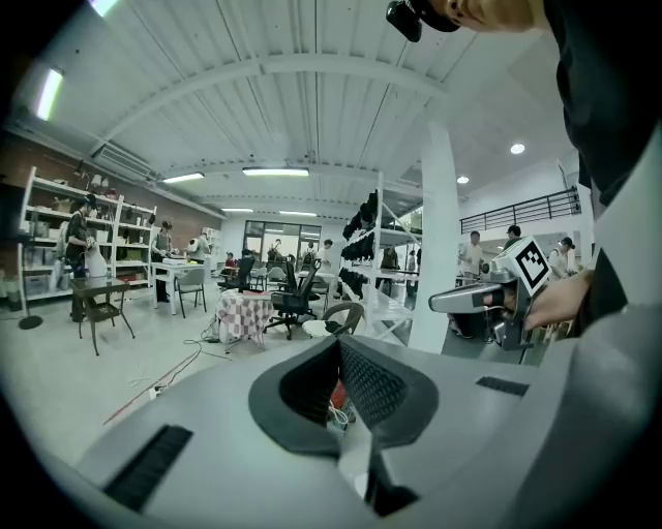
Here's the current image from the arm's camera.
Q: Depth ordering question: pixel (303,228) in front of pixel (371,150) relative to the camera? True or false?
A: False
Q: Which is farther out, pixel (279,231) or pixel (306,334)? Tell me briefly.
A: Comparing pixel (279,231) with pixel (306,334), the object at greater depth is pixel (279,231).
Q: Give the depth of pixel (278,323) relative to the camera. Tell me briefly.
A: In this image, the depth of pixel (278,323) is roughly 2.06 metres.
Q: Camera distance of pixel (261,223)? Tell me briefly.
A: Looking through the camera, pixel (261,223) is about 4.54 metres away.
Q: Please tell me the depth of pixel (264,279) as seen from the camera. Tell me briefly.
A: In this image, the depth of pixel (264,279) is roughly 3.47 metres.
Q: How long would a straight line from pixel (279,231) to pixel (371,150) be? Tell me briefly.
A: The vector from pixel (279,231) to pixel (371,150) has a length of 3.46 metres.
